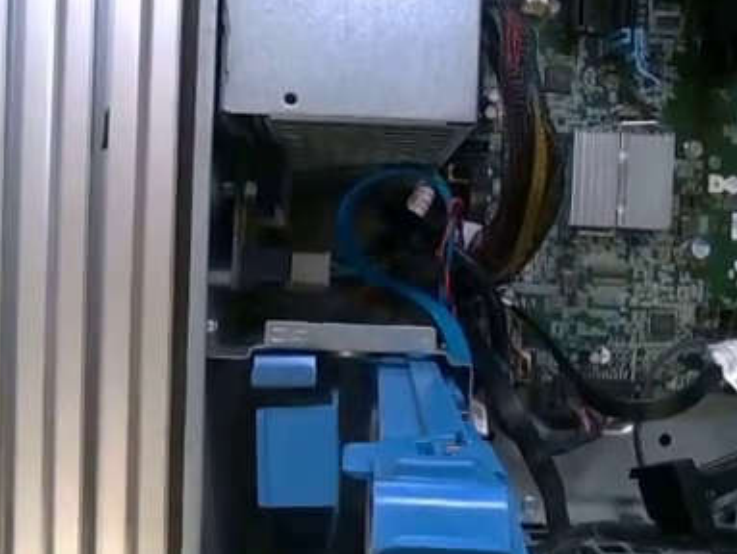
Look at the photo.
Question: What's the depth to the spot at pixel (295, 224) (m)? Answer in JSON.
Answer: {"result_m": 0.273}

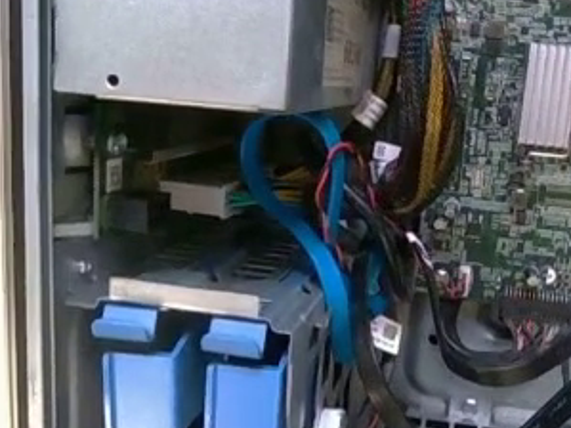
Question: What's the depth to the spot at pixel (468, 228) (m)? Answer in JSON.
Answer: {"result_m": 0.323}

